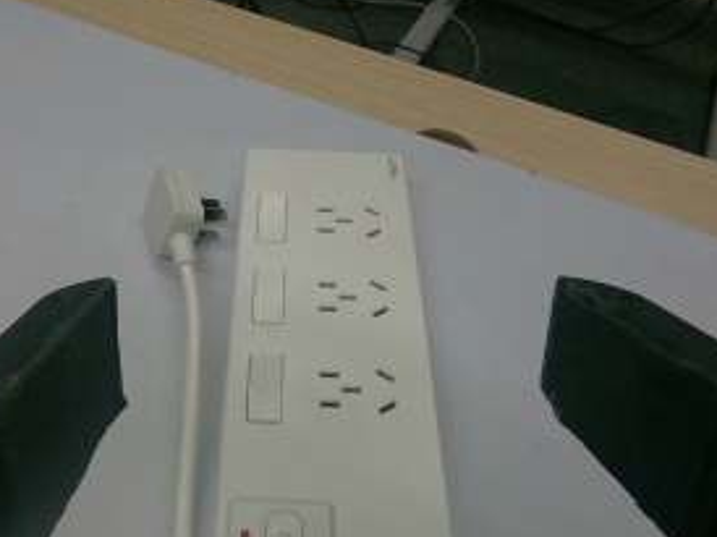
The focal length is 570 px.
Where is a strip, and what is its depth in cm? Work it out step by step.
Pixel: (333, 365)
Endpoints: (228, 369), (430, 369)
Apparent size = 430 − 228 = 202 px
True size ≈ 8.3 cm
Distance = focal length × true size ÷ apparent size = 570 × 8.3 ÷ 202 = 23.4 cm
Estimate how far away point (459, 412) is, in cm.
25.2
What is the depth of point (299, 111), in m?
0.361
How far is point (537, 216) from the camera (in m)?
0.317
